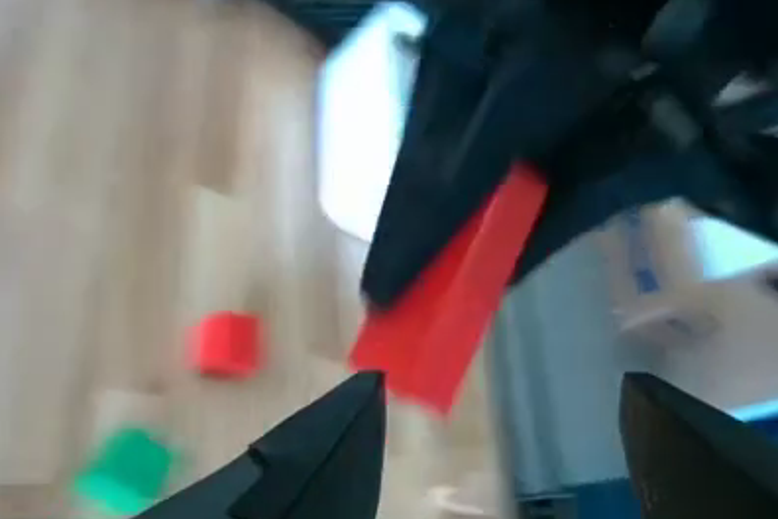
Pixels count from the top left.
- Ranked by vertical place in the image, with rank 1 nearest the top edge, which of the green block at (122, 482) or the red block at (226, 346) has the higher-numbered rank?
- the green block
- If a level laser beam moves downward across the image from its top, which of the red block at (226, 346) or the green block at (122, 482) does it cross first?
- the red block
